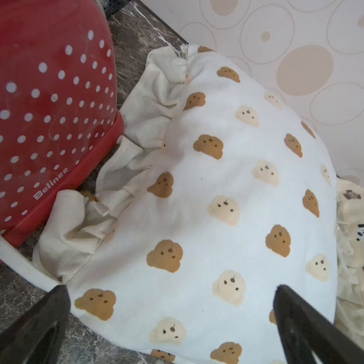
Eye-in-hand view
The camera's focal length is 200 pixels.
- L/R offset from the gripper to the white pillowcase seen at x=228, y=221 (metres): right by 0.07
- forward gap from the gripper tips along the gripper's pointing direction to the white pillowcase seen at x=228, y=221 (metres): 0.13
